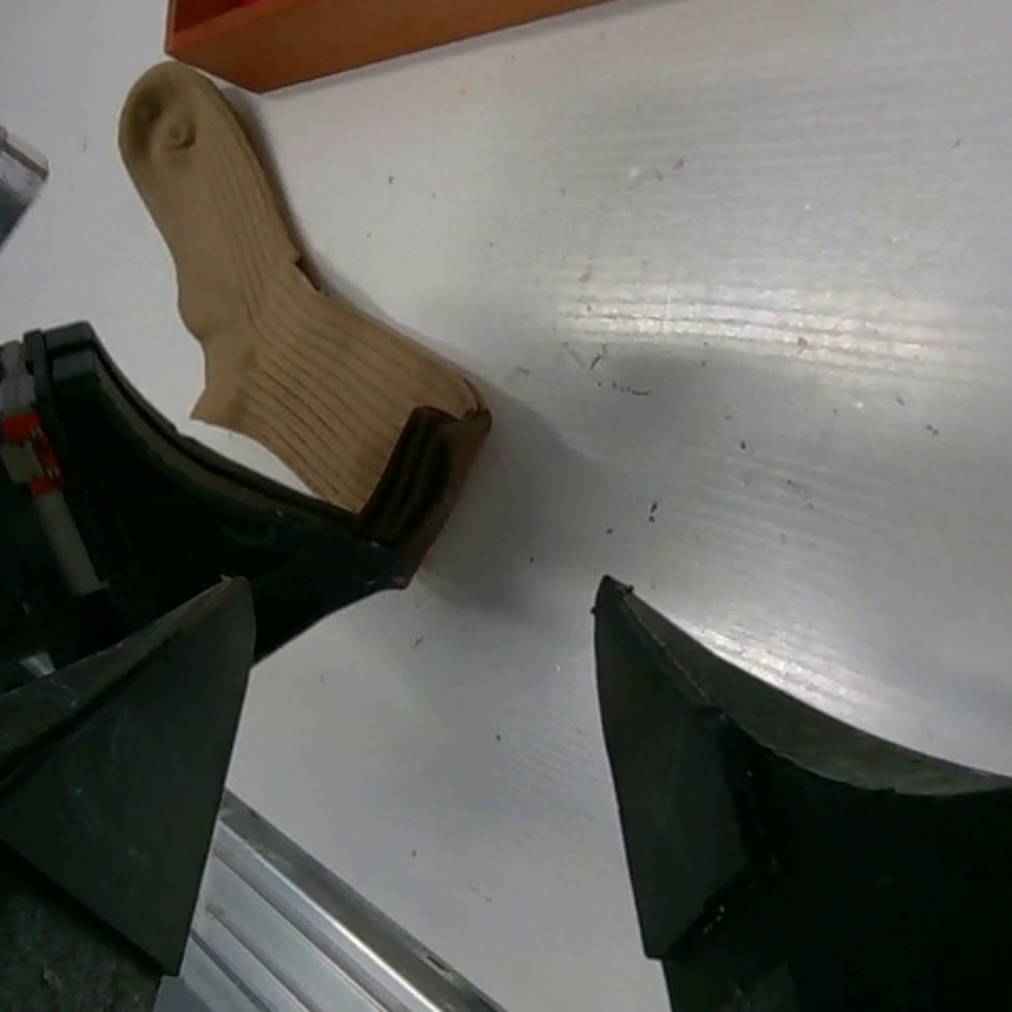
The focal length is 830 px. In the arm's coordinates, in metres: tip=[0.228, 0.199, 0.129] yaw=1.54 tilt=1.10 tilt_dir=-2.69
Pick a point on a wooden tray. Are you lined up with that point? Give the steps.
Wooden tray: at (267, 45)
Where the gripper would land, going straight down: (719, 578)
Gap right in the image ≈ -0.168 m
Gap up in the image ≈ 0.208 m
Image right, in the arm's axes = (cos(yaw), sin(yaw)) = (cos(1.54), sin(1.54)) = (0.031, 1.000)
Image up, in the arm's axes = (-sin(yaw), cos(yaw)) = (-1.000, 0.031)
Move = gap right * image right + gap up * image up = -0.168 * (0.031, 1.000) + 0.208 * (-1.000, 0.031) = (-0.213, -0.162) m
Goal = tip + move = (0.228, 0.199) + (-0.213, -0.162) = (0.015, 0.037) m
Distance to move = sqrt((-0.213)^2 + (-0.162)^2) = 0.268 m
Lined up (within 0.02 m)? 0.268 >= 0.02, so no
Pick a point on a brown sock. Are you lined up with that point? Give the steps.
Brown sock: at (313, 379)
Where the gripper would land, going straight down: (719, 578)
Gap right in the image ≈ -0.170 m
Gap up in the image ≈ 0.077 m
Image right, in the arm's axes = (cos(yaw), sin(yaw)) = (cos(1.54), sin(1.54)) = (0.031, 1.000)
Image up, in the arm's axes = (-sin(yaw), cos(yaw)) = (-1.000, 0.031)
Move = gap right * image right + gap up * image up = -0.170 * (0.031, 1.000) + 0.077 * (-1.000, 0.031) = (-0.082, -0.168) m
Goal = tip + move = (0.228, 0.199) + (-0.082, -0.168) = (0.146, 0.031) m
Distance to move = sqrt((-0.082)^2 + (-0.168)^2) = 0.187 m
Lined up (within 0.02 m)? 0.187 >= 0.02, so no
